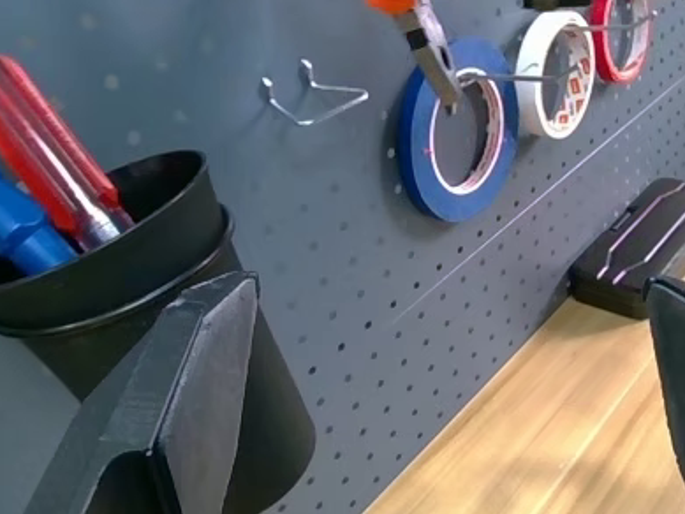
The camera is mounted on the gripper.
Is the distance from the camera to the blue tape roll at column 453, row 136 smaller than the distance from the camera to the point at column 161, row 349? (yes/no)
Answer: no
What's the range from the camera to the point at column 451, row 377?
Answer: That's 52.2 cm.
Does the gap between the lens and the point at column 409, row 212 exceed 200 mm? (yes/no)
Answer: yes
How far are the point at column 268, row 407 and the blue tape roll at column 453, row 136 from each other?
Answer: Roughly 26.5 cm.
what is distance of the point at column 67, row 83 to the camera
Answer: Around 28.2 cm.
